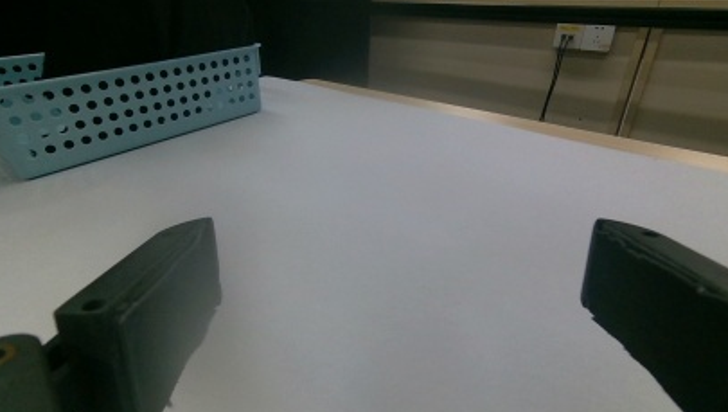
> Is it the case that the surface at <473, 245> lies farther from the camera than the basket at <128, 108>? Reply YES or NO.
NO
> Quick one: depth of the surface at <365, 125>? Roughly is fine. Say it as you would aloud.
Eighteen inches
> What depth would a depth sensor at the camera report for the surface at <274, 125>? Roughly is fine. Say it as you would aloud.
Nineteen inches
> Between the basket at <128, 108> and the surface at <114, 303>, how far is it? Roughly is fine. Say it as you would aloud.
Sixteen inches
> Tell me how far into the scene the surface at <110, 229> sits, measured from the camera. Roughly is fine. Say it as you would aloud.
Eleven inches
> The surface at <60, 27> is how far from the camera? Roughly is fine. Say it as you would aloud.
Fourteen inches
